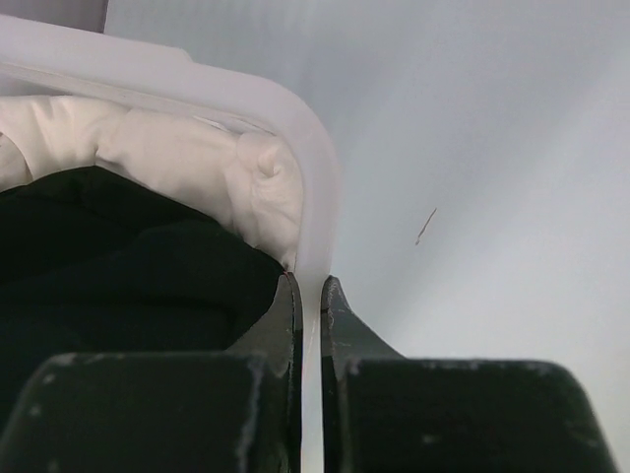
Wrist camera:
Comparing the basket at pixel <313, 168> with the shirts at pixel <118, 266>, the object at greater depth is the shirts.
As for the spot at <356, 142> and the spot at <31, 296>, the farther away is the spot at <356, 142>.
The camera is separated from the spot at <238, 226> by 17.6 cm.
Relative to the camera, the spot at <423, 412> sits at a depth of 3.2 cm.
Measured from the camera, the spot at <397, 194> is 22.8 cm away.
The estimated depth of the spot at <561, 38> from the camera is 18.1 cm.
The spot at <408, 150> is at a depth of 21.8 cm.
